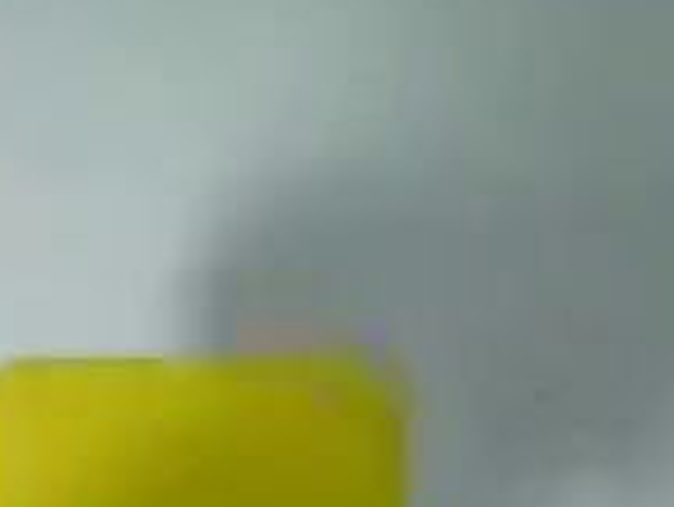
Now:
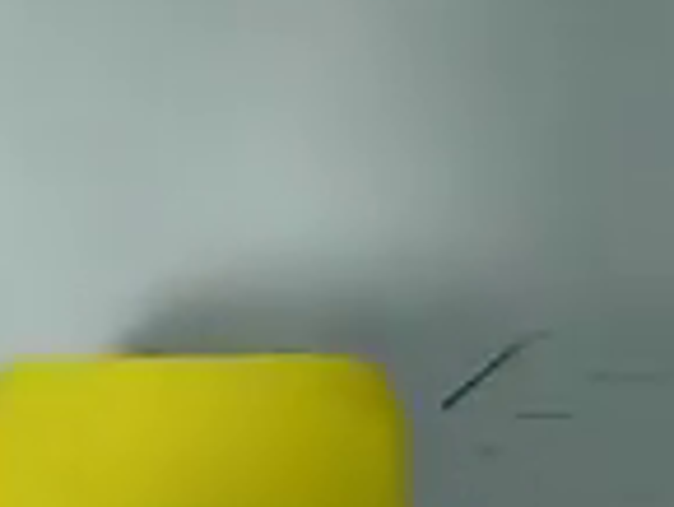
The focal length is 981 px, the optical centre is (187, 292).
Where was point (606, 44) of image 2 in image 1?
out of view
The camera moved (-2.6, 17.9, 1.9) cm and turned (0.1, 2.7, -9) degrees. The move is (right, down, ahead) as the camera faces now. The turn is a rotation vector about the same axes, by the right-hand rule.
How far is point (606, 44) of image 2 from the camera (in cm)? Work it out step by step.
Same point in image 1: out of view, so can't triangulate
Depth ≈ 16.2 cm
